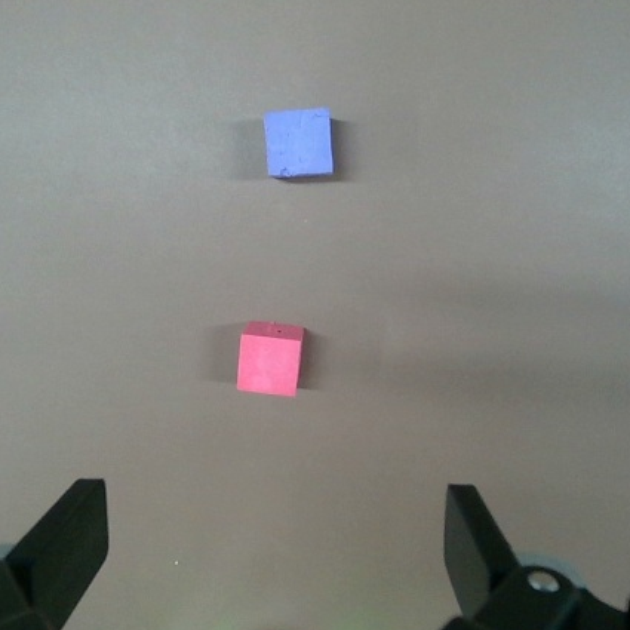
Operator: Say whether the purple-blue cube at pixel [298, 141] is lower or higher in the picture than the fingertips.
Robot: Higher.
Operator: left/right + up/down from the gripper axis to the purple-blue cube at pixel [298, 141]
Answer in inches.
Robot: Left by 0.1 inches, up by 7.0 inches.
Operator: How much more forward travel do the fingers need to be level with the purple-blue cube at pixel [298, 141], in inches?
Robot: Approx. 15.4 inches.
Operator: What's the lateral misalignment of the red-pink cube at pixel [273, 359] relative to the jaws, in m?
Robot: Left by 0.030 metres.
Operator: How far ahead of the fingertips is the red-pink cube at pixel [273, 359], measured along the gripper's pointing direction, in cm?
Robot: Approx. 40.9 centimetres.
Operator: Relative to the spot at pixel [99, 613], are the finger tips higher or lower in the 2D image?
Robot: Higher.
